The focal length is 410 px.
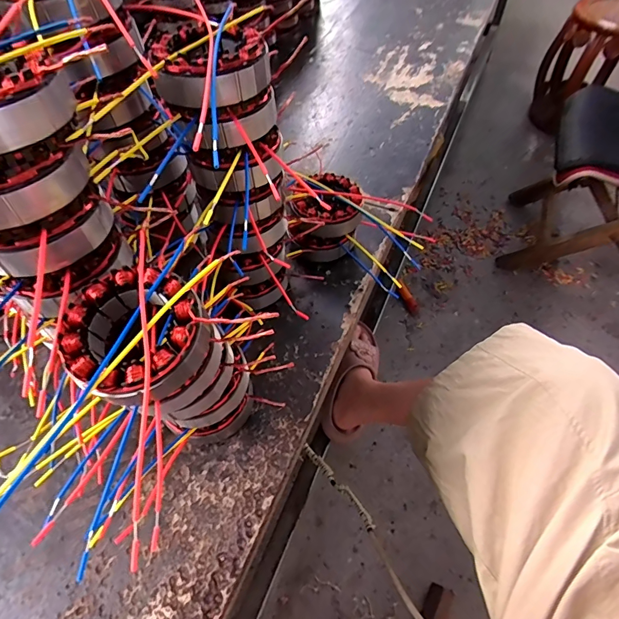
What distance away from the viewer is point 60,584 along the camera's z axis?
0.329 m

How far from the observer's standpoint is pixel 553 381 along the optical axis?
0.459m

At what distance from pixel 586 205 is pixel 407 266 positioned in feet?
1.813

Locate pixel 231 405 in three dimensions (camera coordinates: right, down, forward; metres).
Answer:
(-0.070, 0.086, 0.363)

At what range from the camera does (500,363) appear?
0.535m

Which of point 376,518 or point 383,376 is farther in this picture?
point 383,376

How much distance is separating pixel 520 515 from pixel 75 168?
1.699 feet

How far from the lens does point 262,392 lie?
422mm

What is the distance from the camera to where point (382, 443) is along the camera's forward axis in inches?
36.53

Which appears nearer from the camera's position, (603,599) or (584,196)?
(603,599)

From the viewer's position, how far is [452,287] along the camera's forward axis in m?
1.158

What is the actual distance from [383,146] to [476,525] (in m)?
0.563

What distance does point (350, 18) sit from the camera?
1002mm

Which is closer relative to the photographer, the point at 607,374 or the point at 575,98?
the point at 607,374

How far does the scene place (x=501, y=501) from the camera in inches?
17.82

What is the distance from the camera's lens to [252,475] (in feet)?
1.226

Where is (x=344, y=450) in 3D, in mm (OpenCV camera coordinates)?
(78, 320, 916)

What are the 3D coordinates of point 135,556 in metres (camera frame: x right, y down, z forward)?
(-0.145, 0.207, 0.339)

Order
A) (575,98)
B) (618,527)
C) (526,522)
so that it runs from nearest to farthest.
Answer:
(618,527) < (526,522) < (575,98)

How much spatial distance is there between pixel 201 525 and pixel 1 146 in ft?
1.032

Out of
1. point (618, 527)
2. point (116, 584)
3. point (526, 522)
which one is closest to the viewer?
point (116, 584)

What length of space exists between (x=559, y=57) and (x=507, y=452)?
167.5 centimetres

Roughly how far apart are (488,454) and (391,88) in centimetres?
67.6
